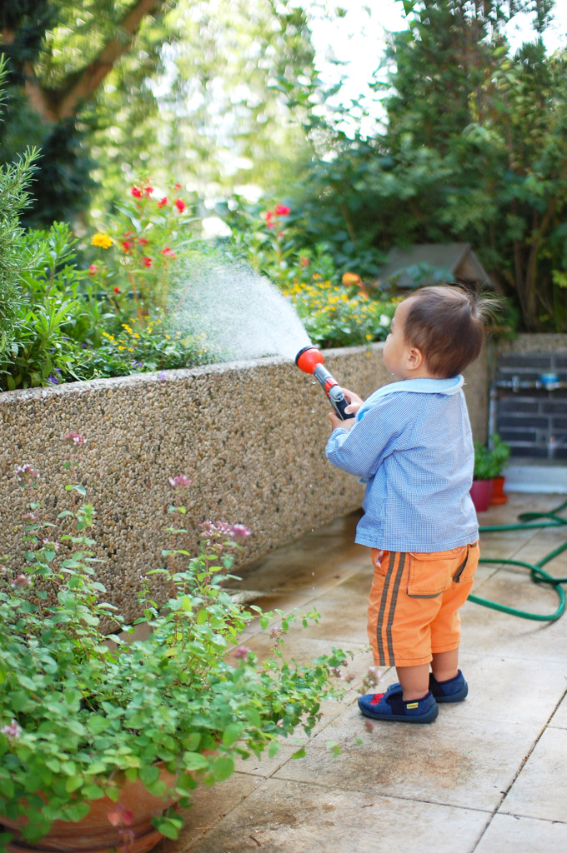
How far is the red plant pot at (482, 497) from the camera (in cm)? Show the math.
Endpoints: (481, 480), (481, 511)
Real size: about 20.8 cm
Size in pixels = 511 - 480 = 31 px
Focal length: about 810 px
Distance = focal length * real size / size in pixels = 810 * 20.8 / 31 = 543.5 cm
